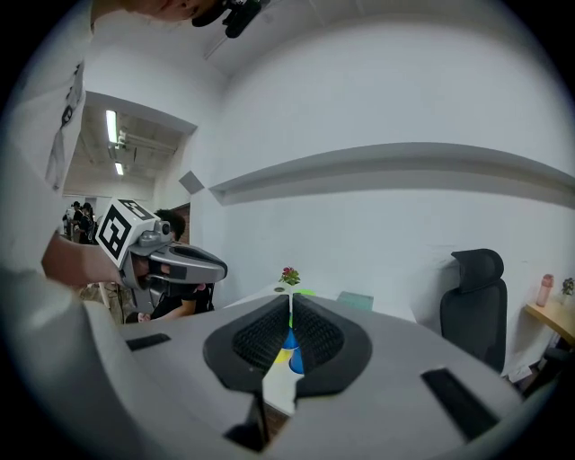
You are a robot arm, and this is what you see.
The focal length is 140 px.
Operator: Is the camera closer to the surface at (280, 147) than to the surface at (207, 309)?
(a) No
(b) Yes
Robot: b
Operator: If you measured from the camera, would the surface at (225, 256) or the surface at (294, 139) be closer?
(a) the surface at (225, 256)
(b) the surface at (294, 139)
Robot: b
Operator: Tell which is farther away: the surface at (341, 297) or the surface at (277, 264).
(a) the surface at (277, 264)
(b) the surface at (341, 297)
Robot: a
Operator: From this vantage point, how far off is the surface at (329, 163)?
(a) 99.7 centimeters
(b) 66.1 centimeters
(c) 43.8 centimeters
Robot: b
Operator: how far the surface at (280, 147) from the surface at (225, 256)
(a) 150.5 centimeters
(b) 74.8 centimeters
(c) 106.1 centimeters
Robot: c
